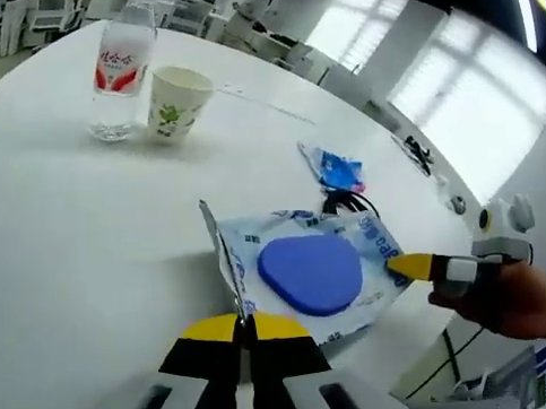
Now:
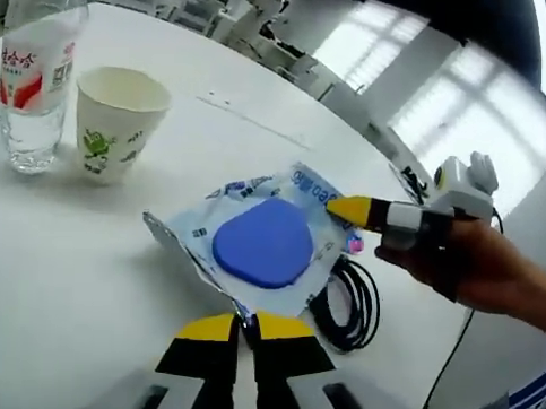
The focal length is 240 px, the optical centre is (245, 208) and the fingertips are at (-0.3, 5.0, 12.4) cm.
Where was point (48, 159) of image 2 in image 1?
[127, 130]
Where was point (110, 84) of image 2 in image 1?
[175, 75]
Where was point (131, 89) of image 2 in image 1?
[188, 78]
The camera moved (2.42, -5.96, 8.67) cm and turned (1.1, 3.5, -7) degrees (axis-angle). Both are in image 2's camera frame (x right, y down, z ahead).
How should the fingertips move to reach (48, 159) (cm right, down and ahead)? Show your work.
Match in image 1: (127, 130)
Lens distortion: too large to triangulate
Depth ≈ 14.5 cm
Right of the camera ≈ -16.3 cm
Down from the camera ≈ -4.0 cm
Offset = (right, down, depth) − fingertips = (-16.3, -4.0, 14.5) − (-0.3, 5.0, 12.4) = (-16.0, -9.0, 2.1) cm
If I closed now, would that point be between the fingertips? no
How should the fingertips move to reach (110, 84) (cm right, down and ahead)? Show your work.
Match in image 1: (175, 75)
Lens distortion: too large to triangulate
Depth ≈ 14.8 cm
Right of the camera ≈ -10.6 cm
Down from the camera ≈ -9.7 cm
Offset = (right, down, depth) − fingertips = (-10.6, -9.7, 14.8) − (-0.3, 5.0, 12.4) = (-10.3, -14.7, 2.4) cm
If I closed now, would that point be between the fingertips? no
